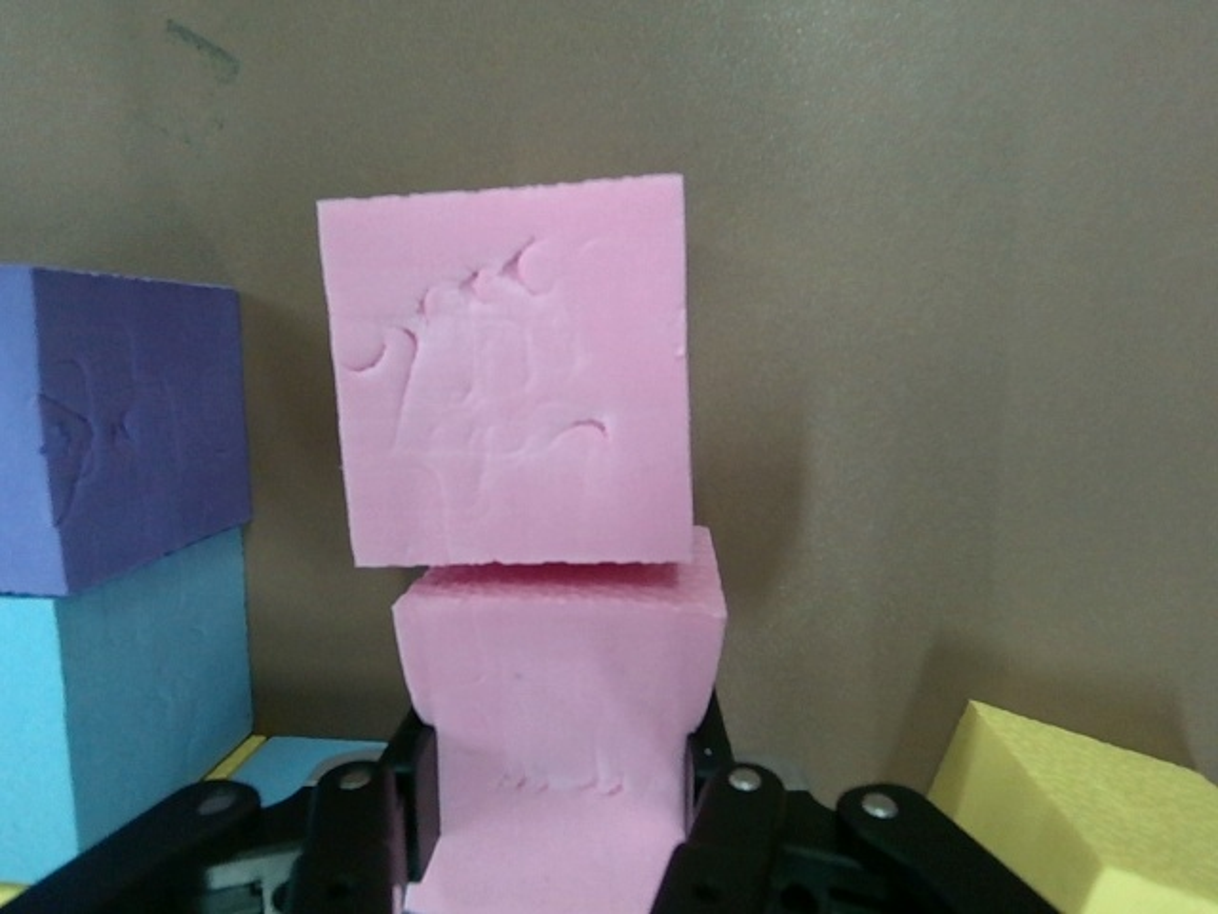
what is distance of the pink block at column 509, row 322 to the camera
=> roughly 12 cm
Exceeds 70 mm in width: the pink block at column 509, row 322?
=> no
